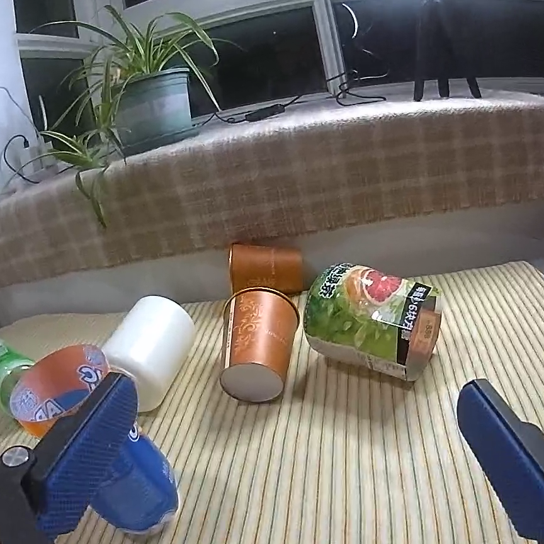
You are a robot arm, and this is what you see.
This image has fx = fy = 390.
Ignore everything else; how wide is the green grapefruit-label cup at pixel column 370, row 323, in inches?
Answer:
3.2 in
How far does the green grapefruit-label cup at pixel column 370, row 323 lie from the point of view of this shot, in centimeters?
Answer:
30.5 cm
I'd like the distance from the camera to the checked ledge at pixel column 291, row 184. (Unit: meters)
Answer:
0.477 m
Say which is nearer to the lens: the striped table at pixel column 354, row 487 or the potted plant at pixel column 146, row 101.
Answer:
the striped table
